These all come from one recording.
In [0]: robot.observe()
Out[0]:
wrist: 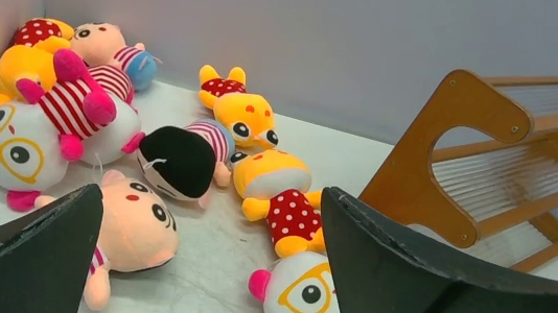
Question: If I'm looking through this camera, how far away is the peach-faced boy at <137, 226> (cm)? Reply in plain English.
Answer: In camera coordinates, the peach-faced boy at <137, 226> has a depth of 43.1 centimetres.

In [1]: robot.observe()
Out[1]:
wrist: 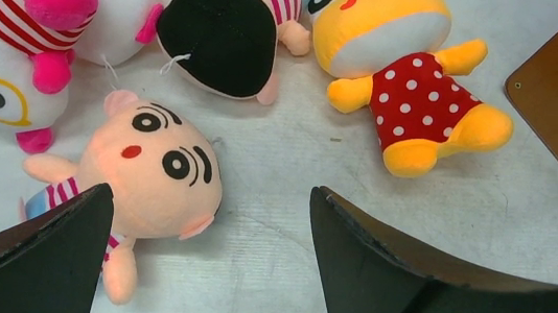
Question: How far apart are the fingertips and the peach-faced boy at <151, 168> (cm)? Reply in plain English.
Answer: The peach-faced boy at <151, 168> lies roughly 15.0 centimetres from the fingertips.

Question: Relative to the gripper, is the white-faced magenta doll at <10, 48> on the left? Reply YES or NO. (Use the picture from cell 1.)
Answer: YES

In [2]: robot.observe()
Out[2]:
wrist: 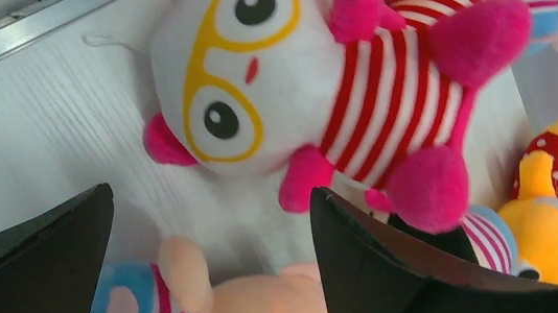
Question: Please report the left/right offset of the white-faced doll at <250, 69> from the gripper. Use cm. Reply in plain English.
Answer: The off-center distance of the white-faced doll at <250, 69> from the gripper centerline is 1.5 centimetres right.

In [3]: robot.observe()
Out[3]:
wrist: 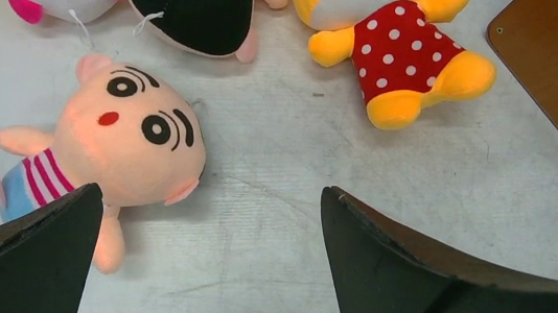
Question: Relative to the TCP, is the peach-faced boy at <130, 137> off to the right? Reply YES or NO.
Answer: NO

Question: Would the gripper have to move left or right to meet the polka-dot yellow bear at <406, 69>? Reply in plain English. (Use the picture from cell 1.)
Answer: Aligning the TCP with the polka-dot yellow bear at <406, 69> requires a shift to the right.

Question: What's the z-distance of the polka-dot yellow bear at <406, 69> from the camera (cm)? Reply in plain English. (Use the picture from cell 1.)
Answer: The image puts the polka-dot yellow bear at <406, 69> at a depth of 34.0 centimetres.

